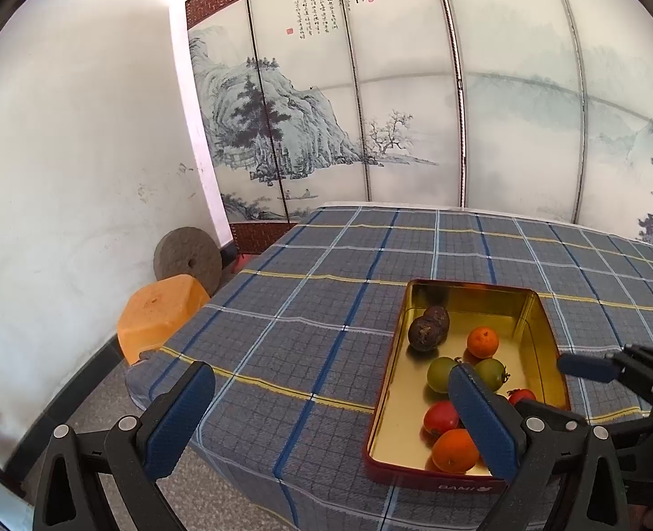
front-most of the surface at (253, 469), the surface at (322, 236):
The surface at (253, 469).
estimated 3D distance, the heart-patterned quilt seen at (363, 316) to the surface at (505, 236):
No heart-patterned quilt in view.
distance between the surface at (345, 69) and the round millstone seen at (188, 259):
138.0 cm.
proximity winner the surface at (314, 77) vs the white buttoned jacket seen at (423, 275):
Not found.
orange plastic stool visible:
Yes.
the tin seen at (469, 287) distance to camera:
32.7 cm.
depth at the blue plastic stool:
No blue plastic stool in view.
